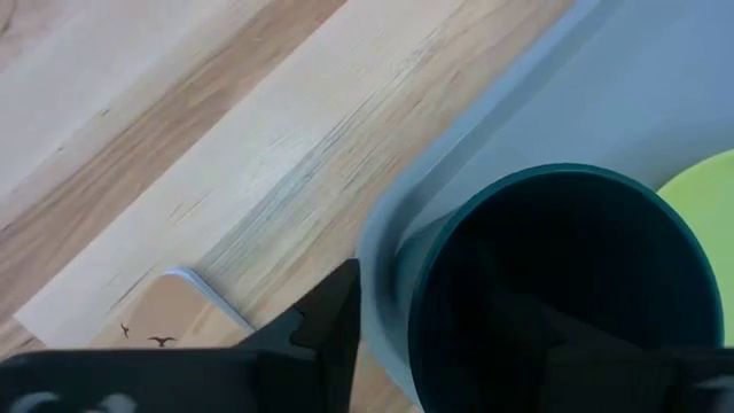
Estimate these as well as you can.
Does the spot at <539, 121> fall at a range of less than 50 centimetres from the camera?

Yes

From the camera, how far is the spot at <215, 178>?

The spot at <215, 178> sits about 18.8 centimetres away.

How far away from the viewer does the spot at <662, 138> sit?

Depth: 21.5 centimetres.

depth check: the spot at <617, 33> vs the spot at <29, 34>, which is farther

The spot at <617, 33> is the more distant one.

What's the distance from my viewpoint to the spot at <38, 209>?

Its depth is about 17.8 centimetres.

How far off is the spot at <307, 288> from whoever took this picture?

19.0 centimetres from the camera.

Find the distance between the spot at <539, 121> and the spot at <617, 33>.

Best guess: 7.3 centimetres.

How long would a straight line from the spot at <215, 178> to the spot at <29, 34> be?

I get 11.3 centimetres.

